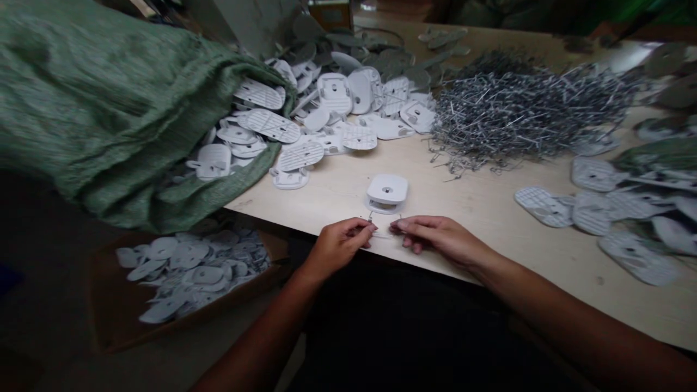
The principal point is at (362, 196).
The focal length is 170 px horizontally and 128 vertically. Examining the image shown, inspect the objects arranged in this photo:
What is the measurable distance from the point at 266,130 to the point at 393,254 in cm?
48.9

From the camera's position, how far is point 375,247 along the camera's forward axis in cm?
35.3

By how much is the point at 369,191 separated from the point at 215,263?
2.903ft

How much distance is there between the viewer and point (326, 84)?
1.497 ft

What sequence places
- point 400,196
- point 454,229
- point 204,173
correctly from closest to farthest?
point 454,229, point 400,196, point 204,173

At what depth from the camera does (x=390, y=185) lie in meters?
0.363

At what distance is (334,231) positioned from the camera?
27.8 centimetres

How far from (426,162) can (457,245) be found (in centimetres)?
28.5

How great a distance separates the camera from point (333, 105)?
18.89 inches

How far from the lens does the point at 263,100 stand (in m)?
0.443

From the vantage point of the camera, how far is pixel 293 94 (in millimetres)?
513

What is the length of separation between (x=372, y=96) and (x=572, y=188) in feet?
1.875

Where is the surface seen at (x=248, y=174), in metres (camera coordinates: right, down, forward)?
(-0.271, -0.069, 0.410)

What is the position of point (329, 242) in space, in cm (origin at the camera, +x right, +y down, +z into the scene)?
(-5.2, 9.4, 26.9)

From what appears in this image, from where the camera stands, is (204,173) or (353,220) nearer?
(353,220)

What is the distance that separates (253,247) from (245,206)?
543 millimetres

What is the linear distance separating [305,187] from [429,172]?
1.006ft

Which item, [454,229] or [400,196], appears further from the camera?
[400,196]

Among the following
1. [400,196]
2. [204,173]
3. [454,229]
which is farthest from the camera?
[204,173]

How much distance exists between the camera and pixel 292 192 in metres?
0.412

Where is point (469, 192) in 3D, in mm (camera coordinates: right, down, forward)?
(246, -12, 396)

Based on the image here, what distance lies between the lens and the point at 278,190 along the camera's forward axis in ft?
1.358
